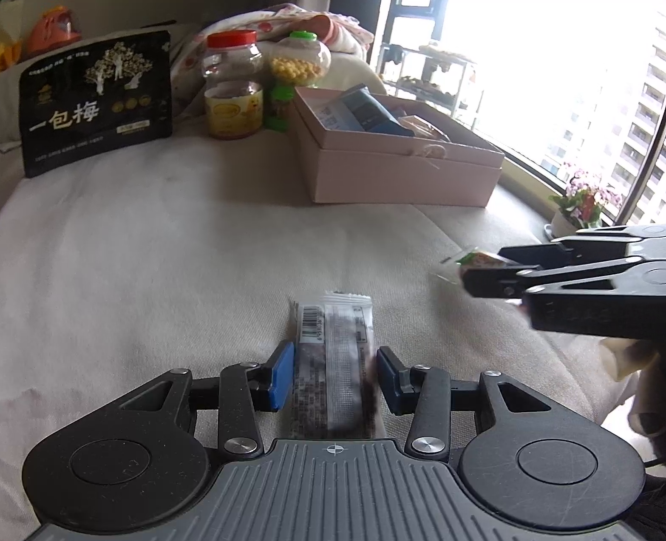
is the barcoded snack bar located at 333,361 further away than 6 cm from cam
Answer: yes
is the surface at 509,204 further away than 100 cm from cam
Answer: yes
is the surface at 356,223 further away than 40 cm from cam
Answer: no
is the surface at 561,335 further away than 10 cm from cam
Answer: yes
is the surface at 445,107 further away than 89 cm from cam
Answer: yes
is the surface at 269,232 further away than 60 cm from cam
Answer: no
